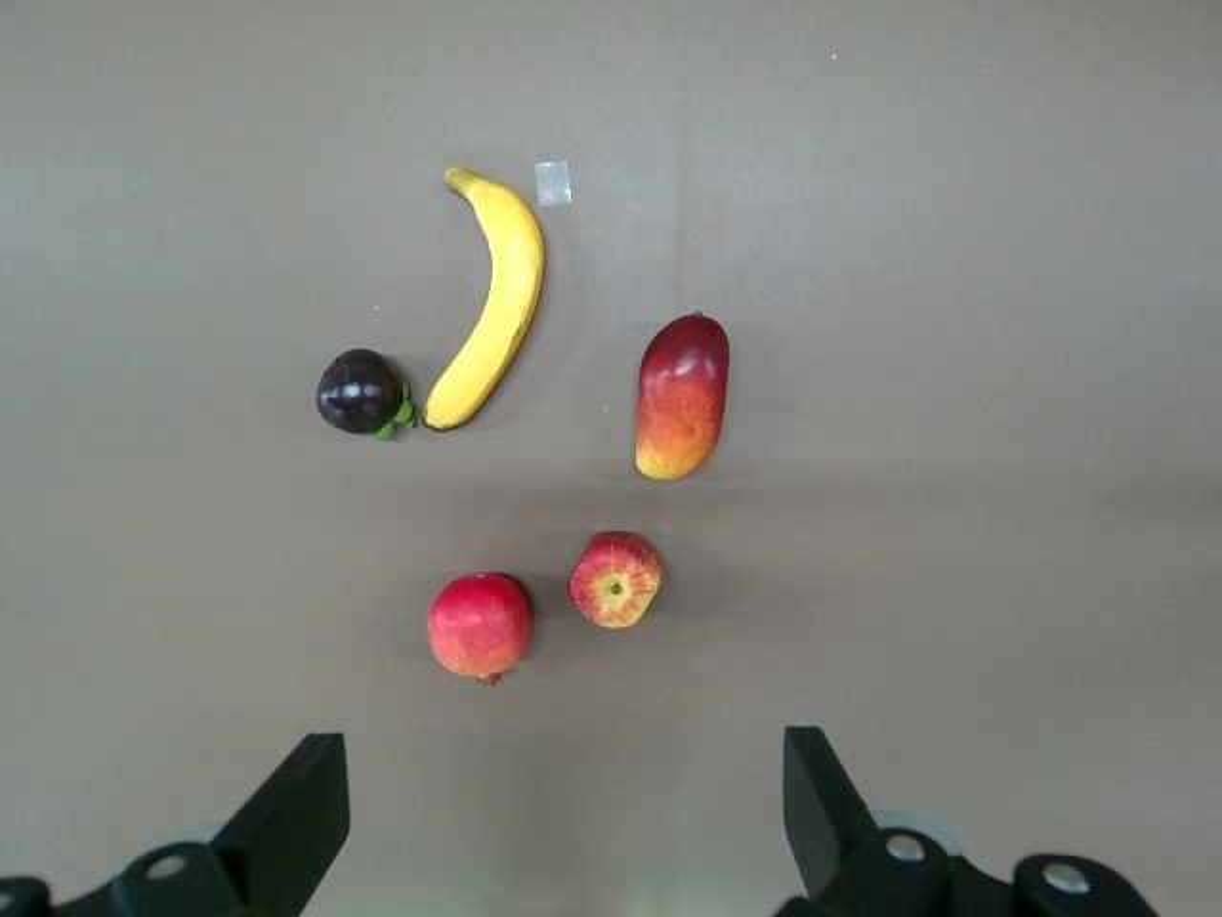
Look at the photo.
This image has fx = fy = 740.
**Toward the elongated red fruit at <684, 363>: must the banana shift left or right in the frame?**
Right.

**Considering the gripper fingers open to 4 cm, is the apple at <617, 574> too wide to fit between them? Write 1 for yes and 0 for no.**
1

**Image-space vertical direction needed to move the apple onto the elongated red fruit at <684, 363>: up or down?**
Up.

**Is the banana down or up from the apple, going by the image?**
Up.

**Is the elongated red fruit at <684, 363> more than 10 cm in width? Write 1 for yes and 0 for no.**
0

